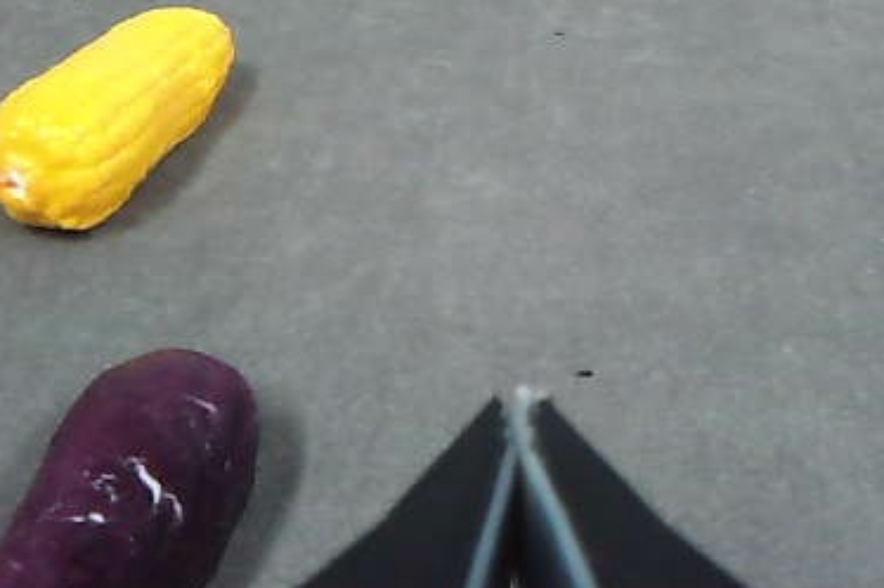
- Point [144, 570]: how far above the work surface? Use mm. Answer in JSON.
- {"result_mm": 34}
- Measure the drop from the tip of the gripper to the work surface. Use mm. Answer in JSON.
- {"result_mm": 116}
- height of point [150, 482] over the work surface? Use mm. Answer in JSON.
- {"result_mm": 41}
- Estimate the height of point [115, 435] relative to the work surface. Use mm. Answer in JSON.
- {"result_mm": 43}
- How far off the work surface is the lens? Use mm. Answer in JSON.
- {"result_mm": 212}
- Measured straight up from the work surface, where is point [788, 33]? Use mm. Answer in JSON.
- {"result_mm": 0}
